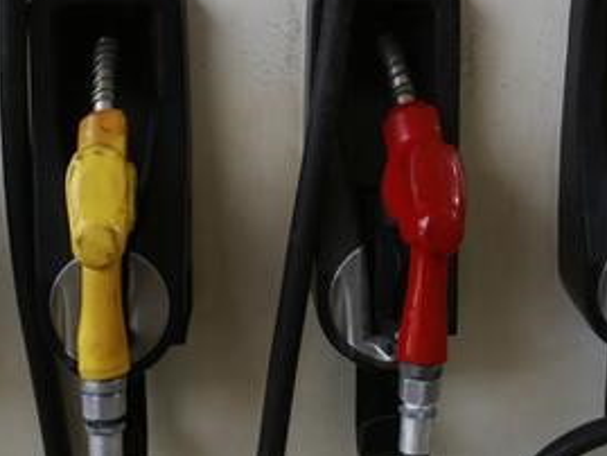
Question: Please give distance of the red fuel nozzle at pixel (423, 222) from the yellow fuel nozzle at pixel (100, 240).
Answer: 0.25 m.

